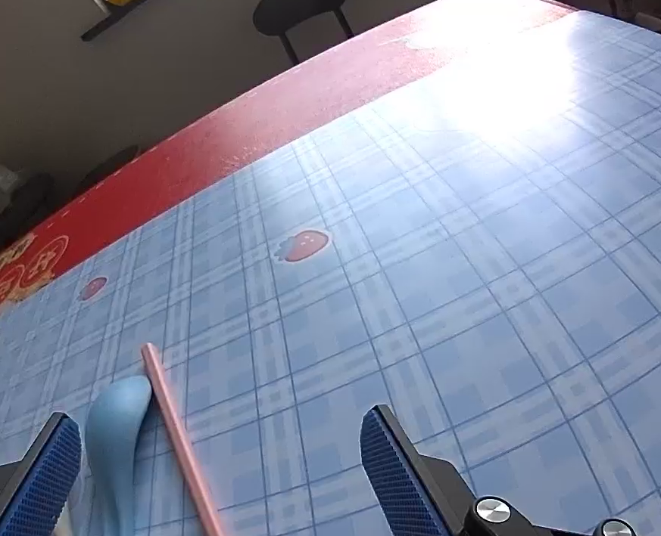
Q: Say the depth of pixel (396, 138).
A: Looks like 287 mm.
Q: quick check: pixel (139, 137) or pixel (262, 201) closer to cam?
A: Pretty sure it's pixel (262, 201).
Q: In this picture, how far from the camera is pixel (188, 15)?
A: Its depth is about 1027 mm.
